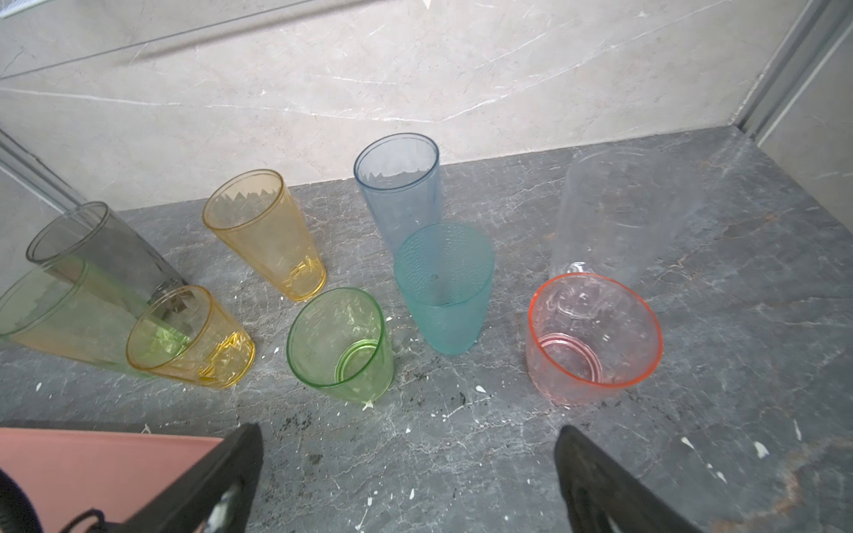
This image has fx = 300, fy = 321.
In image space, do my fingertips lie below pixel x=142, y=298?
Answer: yes
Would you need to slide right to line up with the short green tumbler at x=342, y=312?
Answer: no
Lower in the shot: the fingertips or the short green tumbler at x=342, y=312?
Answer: the fingertips
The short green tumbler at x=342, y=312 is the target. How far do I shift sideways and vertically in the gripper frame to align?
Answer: left by 6.0 cm and down by 7.9 cm
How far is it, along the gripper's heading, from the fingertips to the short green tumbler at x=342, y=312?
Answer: 17.8 cm
